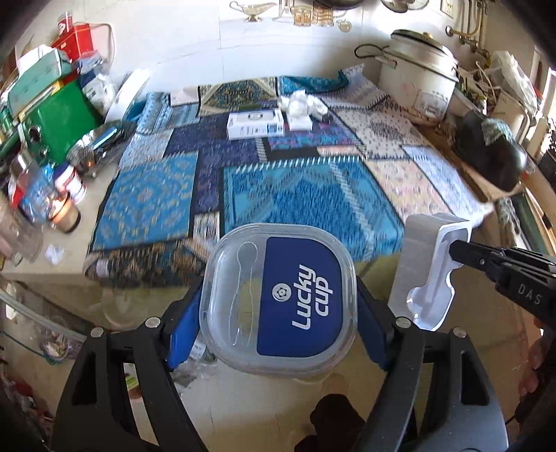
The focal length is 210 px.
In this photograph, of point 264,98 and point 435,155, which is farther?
point 264,98

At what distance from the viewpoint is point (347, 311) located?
3.53 inches

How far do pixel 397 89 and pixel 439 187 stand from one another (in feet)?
1.085

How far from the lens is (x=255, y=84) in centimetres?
54.2

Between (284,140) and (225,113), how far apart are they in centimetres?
21.4

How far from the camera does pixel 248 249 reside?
11.0 cm

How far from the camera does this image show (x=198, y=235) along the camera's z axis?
10.52 inches

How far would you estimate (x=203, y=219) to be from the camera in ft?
0.926

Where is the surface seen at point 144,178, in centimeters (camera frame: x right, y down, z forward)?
(-25.3, -8.7, 34.0)

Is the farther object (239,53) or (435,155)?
(239,53)

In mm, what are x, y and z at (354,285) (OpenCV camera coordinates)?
(37, 30, 98)

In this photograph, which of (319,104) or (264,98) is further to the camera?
(264,98)

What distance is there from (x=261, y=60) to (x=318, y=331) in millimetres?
683

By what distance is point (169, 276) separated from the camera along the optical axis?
9.52 inches

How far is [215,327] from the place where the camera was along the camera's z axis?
0.088 meters

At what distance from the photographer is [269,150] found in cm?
38.0

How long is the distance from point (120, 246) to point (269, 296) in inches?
11.06

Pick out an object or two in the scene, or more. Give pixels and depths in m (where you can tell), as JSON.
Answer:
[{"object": "flat white box", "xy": [299, 121], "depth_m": 0.425}, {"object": "patchwork-covered desk", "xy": [278, 195], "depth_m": 0.310}, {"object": "clear jar", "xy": [299, 102]}]
